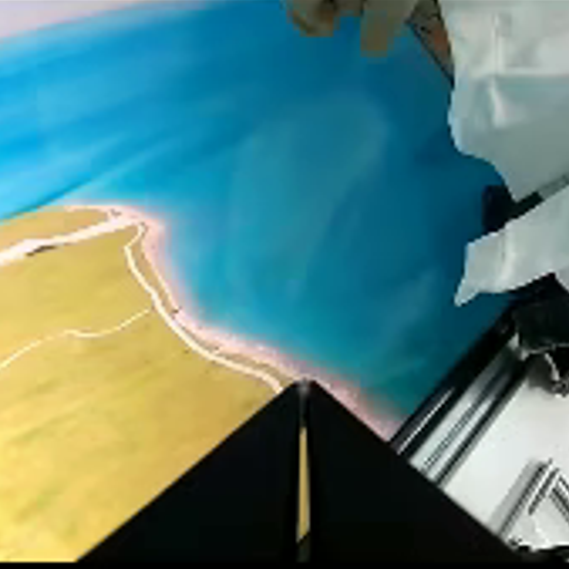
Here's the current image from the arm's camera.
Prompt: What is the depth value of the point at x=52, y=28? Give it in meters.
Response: roughly 0.725 m

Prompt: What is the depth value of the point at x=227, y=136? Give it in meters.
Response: roughly 0.807 m

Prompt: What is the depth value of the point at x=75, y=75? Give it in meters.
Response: roughly 0.723 m

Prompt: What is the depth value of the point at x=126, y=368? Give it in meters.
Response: roughly 0.646 m

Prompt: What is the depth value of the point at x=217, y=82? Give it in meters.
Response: roughly 0.827 m

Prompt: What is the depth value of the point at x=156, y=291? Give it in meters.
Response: roughly 0.690 m

